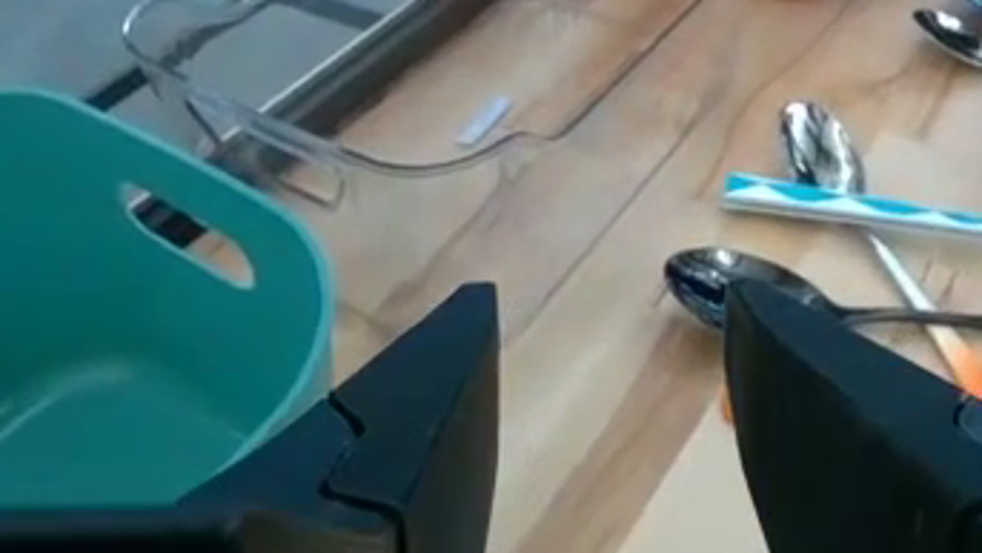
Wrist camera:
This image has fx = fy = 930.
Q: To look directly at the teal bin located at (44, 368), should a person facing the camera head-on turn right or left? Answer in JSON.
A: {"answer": "right"}
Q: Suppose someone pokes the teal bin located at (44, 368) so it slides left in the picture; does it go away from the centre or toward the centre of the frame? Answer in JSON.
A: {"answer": "away from the centre"}
